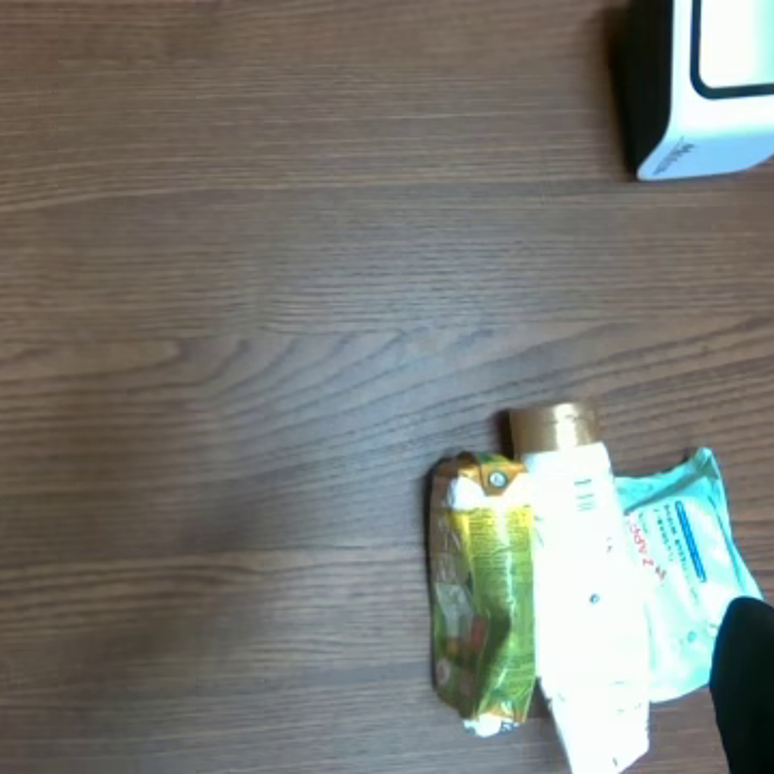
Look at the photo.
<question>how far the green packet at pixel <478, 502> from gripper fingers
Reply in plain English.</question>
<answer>The Euclidean distance from the gripper fingertips to the green packet at pixel <478, 502> is 27.7 centimeters.</answer>
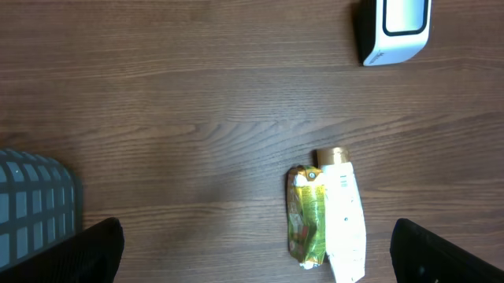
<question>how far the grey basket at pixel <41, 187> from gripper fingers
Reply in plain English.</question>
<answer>The Euclidean distance from the gripper fingertips to the grey basket is 30.1 centimeters.</answer>
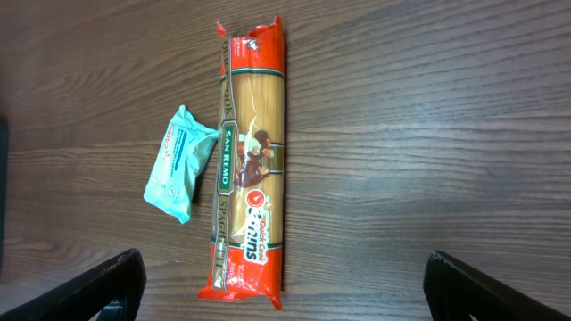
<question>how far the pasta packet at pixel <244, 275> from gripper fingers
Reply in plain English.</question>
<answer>The Euclidean distance from the gripper fingertips to the pasta packet at pixel <244, 275> is 21.9 centimeters.</answer>
